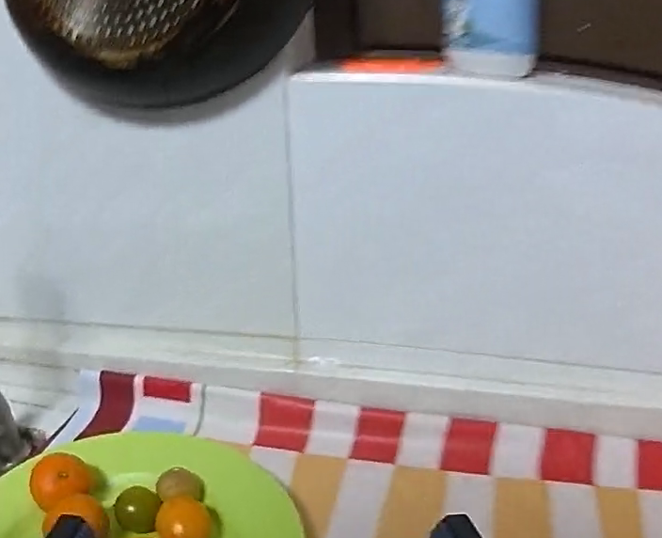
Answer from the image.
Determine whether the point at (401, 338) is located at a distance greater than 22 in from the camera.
nope
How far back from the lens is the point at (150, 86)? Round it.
13 in
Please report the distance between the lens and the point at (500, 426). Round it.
15 in
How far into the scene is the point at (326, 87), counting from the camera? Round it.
14 in
